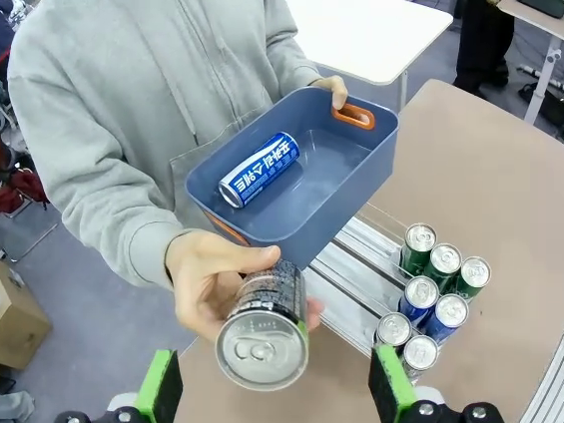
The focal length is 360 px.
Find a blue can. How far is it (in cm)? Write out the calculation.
Pixel: (269, 162)
Opposite edges: (226, 198), (294, 139)
Size in the image = sqrt((294 - 226)^2 + (198 - 139)^2) = 90 px
Real size ≈ 14.2 cm
Distance = focal length * real size / size in the image = 360 * 14.2 / 90 = 56.8 cm
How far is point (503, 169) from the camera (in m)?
0.73
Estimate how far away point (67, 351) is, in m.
1.70
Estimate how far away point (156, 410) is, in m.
0.11
